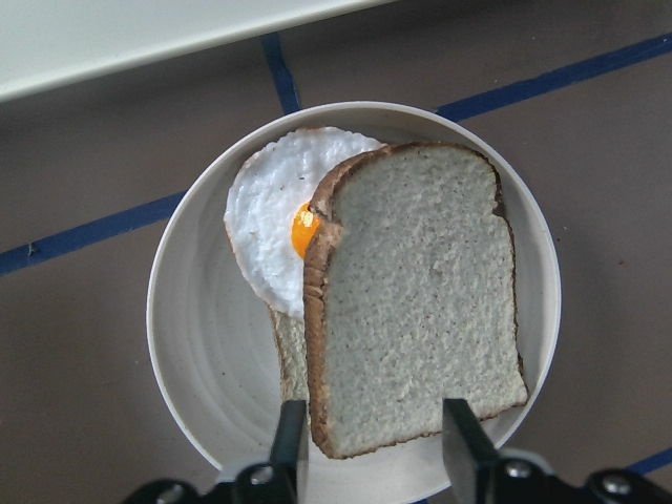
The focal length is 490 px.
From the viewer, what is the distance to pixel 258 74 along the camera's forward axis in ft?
0.770

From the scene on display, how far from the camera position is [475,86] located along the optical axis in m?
0.251

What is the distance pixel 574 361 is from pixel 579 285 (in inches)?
1.78

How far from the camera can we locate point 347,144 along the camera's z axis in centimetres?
21.9

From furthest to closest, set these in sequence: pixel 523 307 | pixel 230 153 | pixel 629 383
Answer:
1. pixel 629 383
2. pixel 523 307
3. pixel 230 153

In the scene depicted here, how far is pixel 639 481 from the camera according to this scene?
0.104 meters

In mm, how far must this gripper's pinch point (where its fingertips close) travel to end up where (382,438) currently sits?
61

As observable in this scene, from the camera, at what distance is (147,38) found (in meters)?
0.224

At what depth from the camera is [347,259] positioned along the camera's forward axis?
0.203 m

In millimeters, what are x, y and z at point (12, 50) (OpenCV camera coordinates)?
(-148, -89, 216)

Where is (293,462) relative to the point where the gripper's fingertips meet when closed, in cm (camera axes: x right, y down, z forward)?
(-2.3, -0.8, -4.2)

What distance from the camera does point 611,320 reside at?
28.0cm

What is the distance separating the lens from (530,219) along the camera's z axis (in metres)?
0.238

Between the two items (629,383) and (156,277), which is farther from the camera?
(629,383)

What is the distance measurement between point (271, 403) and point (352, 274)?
9.1cm

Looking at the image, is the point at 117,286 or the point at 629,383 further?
the point at 629,383

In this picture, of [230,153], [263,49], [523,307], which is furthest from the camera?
[523,307]

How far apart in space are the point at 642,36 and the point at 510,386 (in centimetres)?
20.1

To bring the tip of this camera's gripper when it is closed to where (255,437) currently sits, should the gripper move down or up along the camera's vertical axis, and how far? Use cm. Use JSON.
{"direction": "down", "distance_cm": 3.5}

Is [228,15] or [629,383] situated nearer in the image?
[228,15]

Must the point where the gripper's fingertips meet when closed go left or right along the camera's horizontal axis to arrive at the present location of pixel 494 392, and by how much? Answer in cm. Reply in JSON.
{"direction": "right", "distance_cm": 6.5}

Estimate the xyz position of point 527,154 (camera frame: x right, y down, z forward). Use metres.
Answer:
(0.099, -0.050, 0.260)

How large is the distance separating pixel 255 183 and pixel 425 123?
8.2cm

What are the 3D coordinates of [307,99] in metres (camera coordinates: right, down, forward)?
(-0.017, -0.074, 0.240)

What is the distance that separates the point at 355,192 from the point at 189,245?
0.081 m

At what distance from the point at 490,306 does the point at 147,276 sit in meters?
0.169

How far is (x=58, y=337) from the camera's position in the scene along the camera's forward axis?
237 millimetres
